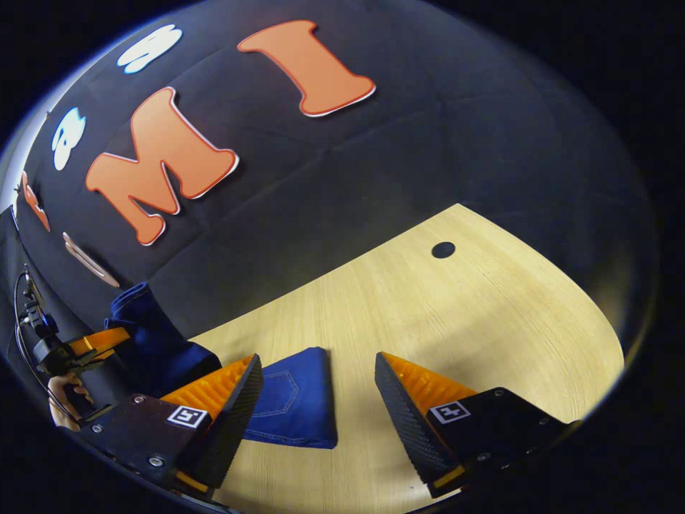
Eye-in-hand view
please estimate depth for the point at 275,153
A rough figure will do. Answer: About 40 cm.
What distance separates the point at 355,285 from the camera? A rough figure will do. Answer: About 51 cm.
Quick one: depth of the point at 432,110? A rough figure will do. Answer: About 38 cm.
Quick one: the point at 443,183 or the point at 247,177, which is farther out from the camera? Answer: The point at 443,183.
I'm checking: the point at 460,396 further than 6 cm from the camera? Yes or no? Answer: Yes.
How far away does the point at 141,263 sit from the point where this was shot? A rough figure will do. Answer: About 45 cm.
